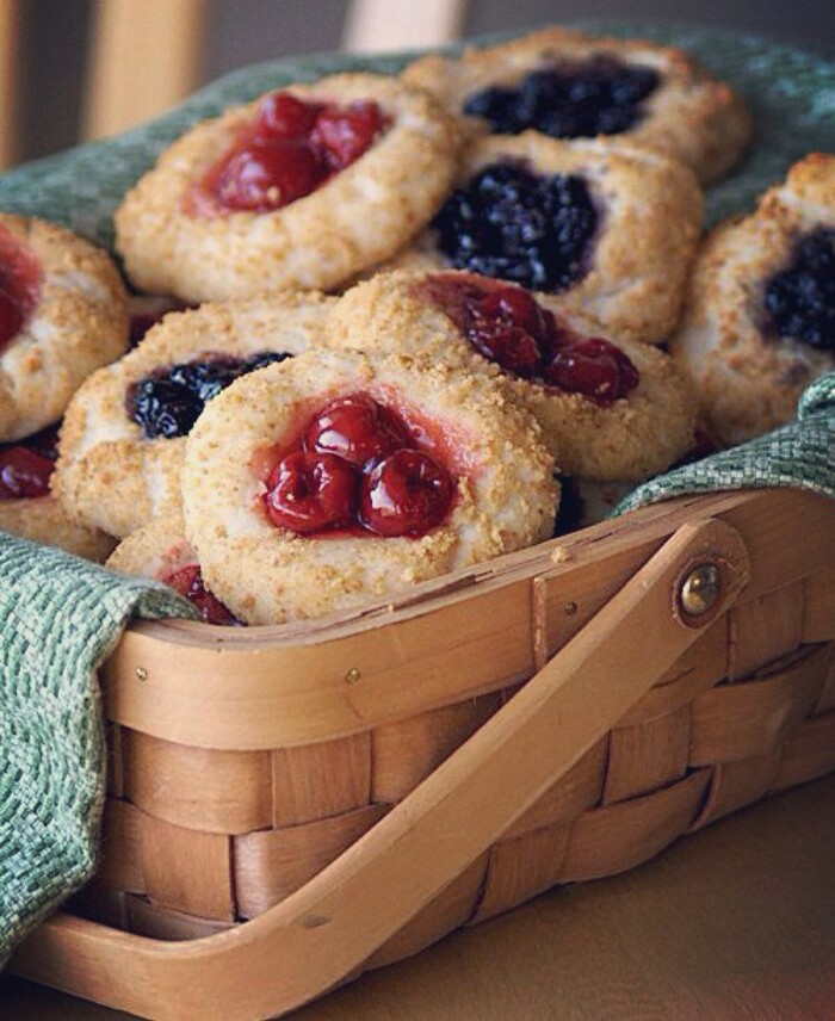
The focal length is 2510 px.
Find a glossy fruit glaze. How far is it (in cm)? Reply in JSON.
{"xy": [532, 338], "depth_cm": 45.2}
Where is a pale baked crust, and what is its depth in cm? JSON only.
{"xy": [369, 562], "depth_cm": 40.0}
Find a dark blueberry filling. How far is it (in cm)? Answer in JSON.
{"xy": [569, 100], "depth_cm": 56.8}
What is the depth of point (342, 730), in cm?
37.2
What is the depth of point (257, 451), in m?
0.41
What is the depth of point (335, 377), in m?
0.42
